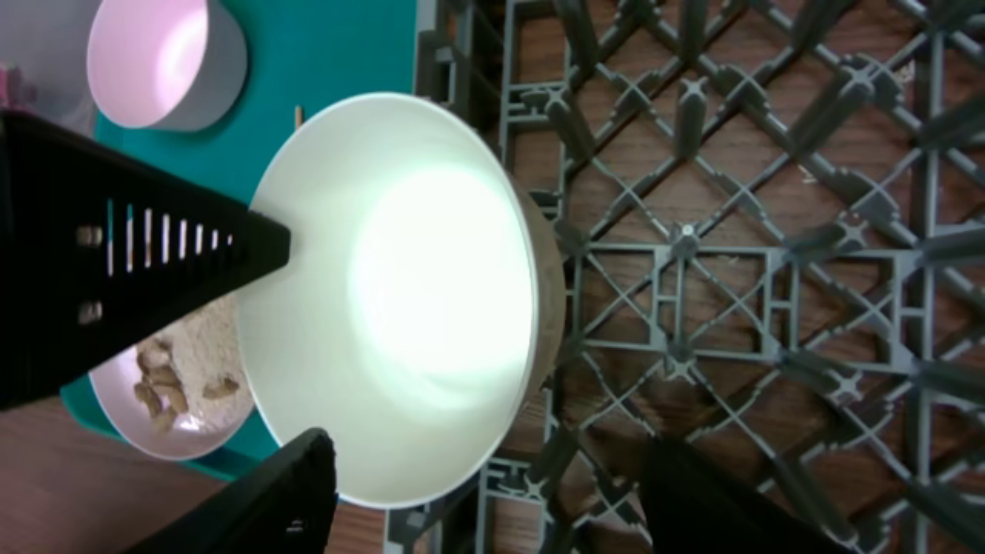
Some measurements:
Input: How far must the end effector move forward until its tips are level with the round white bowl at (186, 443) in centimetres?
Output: Approx. 20.5 centimetres.
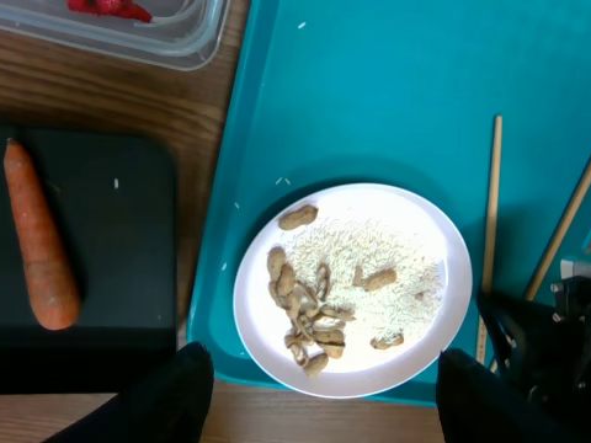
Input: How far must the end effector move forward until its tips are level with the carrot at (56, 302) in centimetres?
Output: Approx. 14.5 centimetres.
